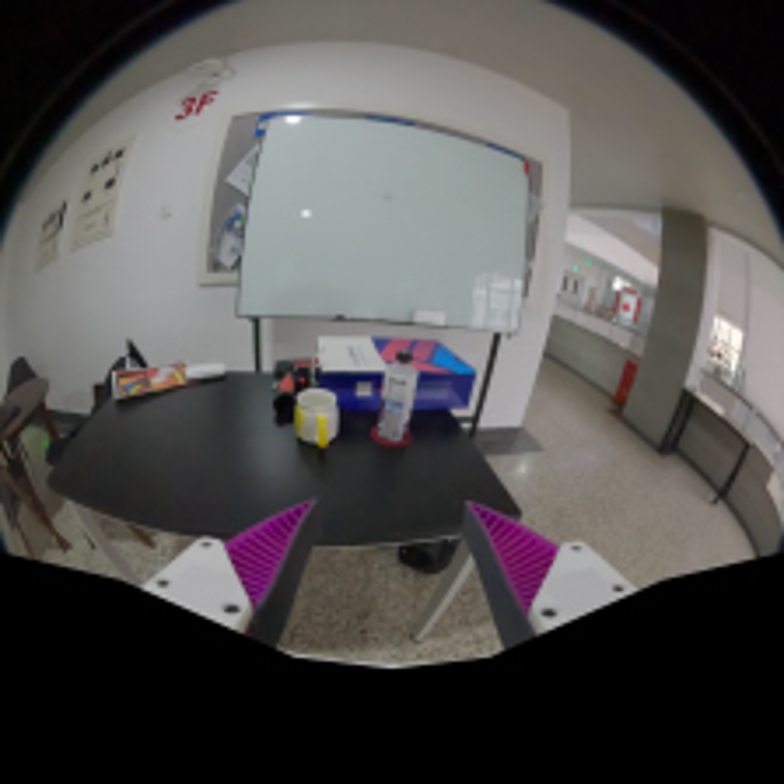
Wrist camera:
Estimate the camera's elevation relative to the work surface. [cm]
36.7 centimeters.
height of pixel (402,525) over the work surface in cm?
0.0 centimeters.
